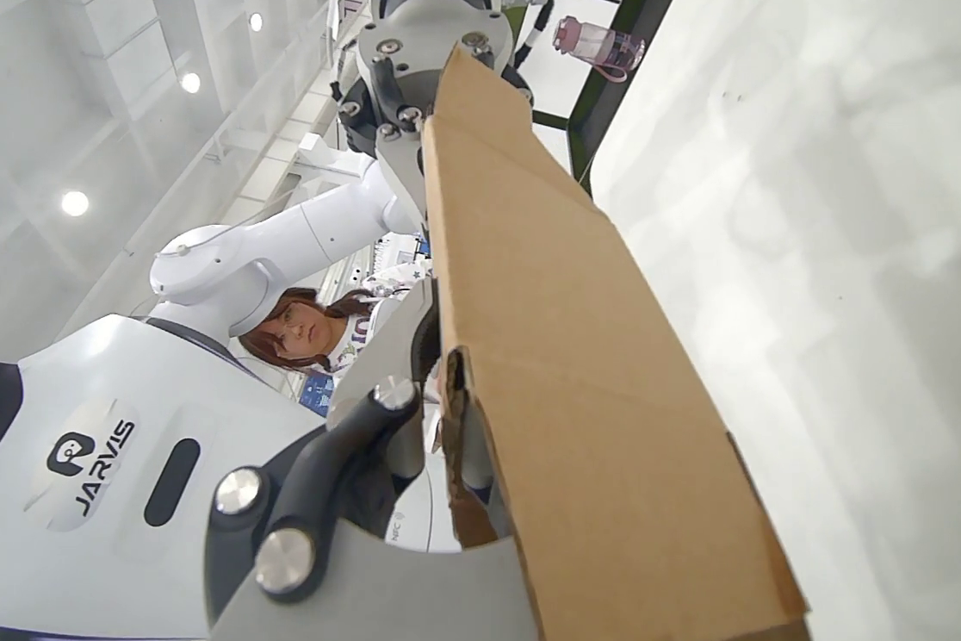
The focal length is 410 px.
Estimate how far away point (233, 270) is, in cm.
49.8
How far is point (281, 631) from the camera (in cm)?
5.1
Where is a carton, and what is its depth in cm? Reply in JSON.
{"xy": [645, 538], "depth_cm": 6.2}
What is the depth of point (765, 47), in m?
0.283
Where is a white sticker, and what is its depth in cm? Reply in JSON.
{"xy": [79, 465], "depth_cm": 29.6}
